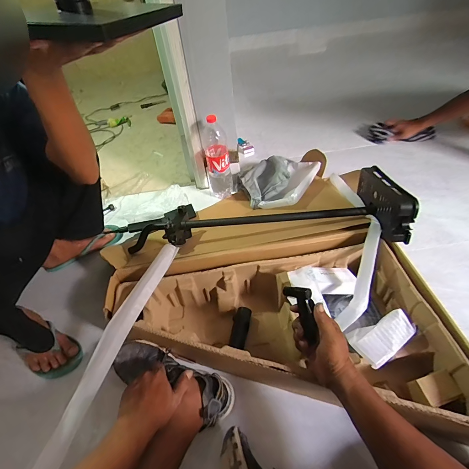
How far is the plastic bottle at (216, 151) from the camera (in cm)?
101.6
